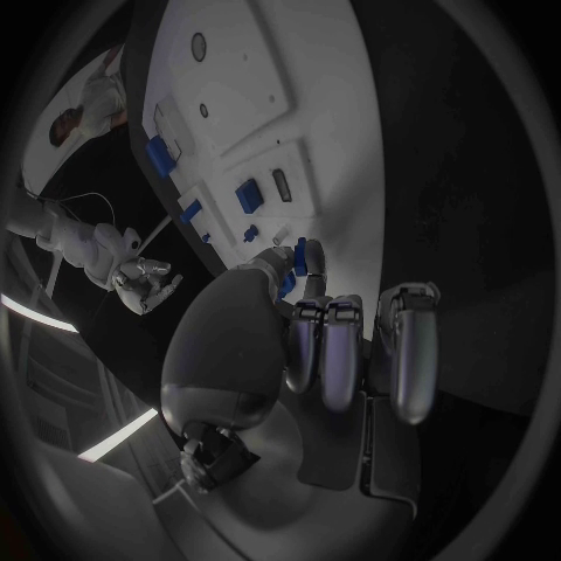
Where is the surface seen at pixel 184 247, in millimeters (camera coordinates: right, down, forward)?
(-1005, -278, 1427)

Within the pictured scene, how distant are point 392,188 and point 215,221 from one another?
248 mm

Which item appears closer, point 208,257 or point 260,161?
point 260,161

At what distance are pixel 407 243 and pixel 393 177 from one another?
0.045 m

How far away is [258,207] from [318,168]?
0.258ft

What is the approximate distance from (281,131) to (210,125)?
0.257 feet

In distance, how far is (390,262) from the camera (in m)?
0.118

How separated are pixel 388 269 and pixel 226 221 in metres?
0.241

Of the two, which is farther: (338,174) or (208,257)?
(208,257)

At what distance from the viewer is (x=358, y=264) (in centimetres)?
13.7

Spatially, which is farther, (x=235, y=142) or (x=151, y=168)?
(x=151, y=168)

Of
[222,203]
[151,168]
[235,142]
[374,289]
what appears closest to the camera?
[235,142]

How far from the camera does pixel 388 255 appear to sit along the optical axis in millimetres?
115

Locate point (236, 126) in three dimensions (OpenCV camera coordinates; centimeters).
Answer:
(-3.8, -10.2, 10.5)

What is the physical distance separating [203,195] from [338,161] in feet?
0.685

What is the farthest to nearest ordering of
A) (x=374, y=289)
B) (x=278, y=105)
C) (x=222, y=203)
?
(x=222, y=203)
(x=374, y=289)
(x=278, y=105)

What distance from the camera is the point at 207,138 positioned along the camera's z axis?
13.2cm

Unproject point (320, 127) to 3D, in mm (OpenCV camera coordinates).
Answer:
(24, -78, 81)

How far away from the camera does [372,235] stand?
0.359ft

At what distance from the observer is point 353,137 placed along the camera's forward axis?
74 millimetres

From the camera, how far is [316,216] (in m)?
0.124

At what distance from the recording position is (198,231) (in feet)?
1.123

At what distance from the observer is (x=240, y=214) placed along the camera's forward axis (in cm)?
20.5
